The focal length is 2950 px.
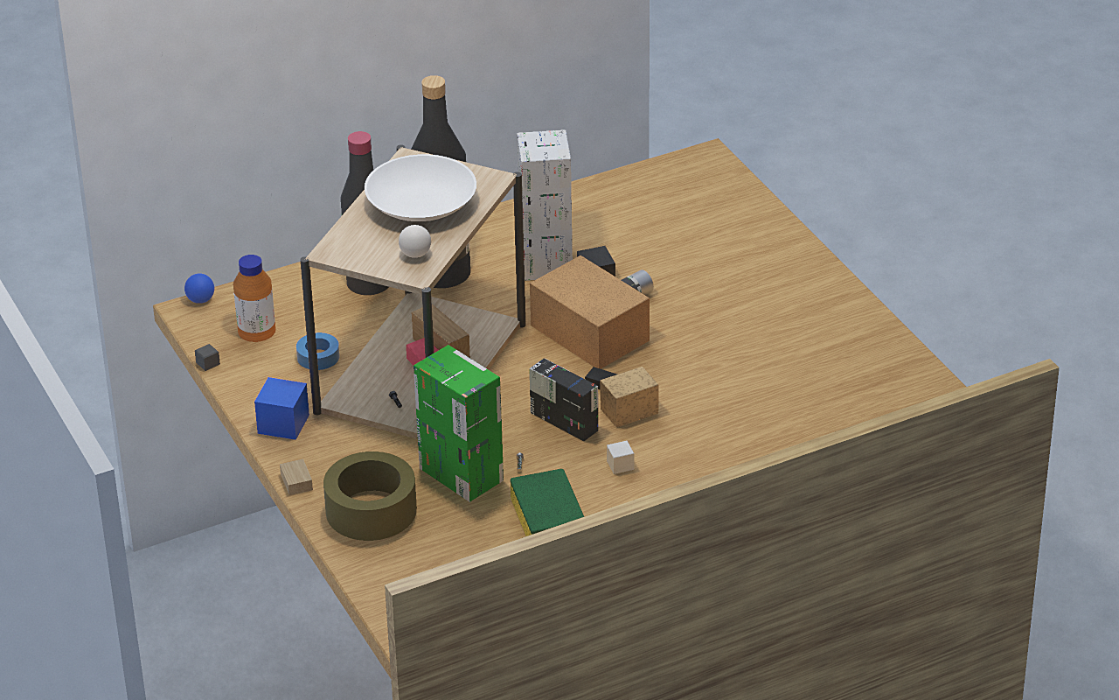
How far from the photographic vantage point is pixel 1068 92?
5.437 metres

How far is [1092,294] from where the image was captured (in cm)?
493.9

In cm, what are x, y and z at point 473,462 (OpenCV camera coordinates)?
(-10.4, 13.6, 356.0)

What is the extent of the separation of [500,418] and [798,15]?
229.3 cm

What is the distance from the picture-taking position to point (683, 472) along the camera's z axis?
3629 millimetres

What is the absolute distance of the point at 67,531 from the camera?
10.454ft

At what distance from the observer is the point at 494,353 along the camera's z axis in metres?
3.812

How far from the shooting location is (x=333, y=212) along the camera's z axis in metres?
4.275

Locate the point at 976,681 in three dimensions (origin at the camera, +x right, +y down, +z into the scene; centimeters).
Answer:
(54.1, 42.9, 382.2)

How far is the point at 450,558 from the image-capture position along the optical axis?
3509 mm

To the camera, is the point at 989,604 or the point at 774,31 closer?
the point at 989,604

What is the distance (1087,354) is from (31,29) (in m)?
2.159

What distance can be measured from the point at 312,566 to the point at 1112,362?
135.5 centimetres

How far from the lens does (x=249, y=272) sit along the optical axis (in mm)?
3799

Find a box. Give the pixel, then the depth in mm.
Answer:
(459, 423), 3526 mm

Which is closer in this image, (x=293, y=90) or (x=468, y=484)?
(x=468, y=484)

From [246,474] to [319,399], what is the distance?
78.6cm

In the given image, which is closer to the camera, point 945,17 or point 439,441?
point 439,441
